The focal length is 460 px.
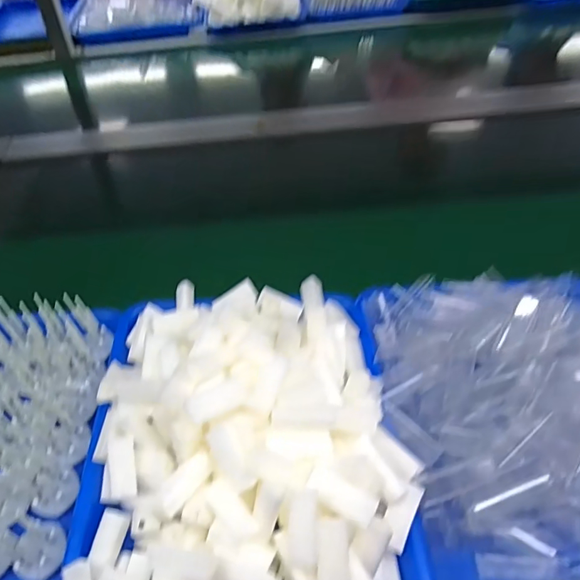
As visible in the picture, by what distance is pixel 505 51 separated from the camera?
1.846 metres

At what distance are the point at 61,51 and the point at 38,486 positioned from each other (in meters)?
1.109

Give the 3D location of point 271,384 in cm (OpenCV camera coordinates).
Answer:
(-1.5, 7.2, 34.2)

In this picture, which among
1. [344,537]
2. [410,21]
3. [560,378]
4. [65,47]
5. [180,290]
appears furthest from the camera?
[410,21]

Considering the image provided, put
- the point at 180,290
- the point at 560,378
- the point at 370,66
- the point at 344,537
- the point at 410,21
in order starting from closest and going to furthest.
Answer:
the point at 344,537 → the point at 560,378 → the point at 180,290 → the point at 410,21 → the point at 370,66

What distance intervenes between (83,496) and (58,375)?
128mm

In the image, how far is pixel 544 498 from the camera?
1.071 ft

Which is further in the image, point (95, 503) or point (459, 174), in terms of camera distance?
point (459, 174)

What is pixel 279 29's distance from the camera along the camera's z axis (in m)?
1.160

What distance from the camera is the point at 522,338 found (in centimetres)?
38.9

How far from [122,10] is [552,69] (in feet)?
5.313

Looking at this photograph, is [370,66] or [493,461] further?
[370,66]

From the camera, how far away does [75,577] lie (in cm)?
28.1

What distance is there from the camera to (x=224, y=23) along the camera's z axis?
1.137 m

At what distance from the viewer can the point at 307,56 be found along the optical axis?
180.3 centimetres

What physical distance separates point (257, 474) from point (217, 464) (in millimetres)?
32

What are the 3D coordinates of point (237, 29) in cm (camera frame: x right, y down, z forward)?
(-13.5, -63.6, 115.7)

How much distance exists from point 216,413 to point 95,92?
1274mm

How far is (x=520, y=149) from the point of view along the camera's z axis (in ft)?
6.415

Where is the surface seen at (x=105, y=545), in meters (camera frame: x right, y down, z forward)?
(-0.131, 0.182, 0.300)

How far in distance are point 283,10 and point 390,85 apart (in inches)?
29.95

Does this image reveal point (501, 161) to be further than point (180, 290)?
Yes

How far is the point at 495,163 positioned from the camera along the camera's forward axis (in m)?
1.992
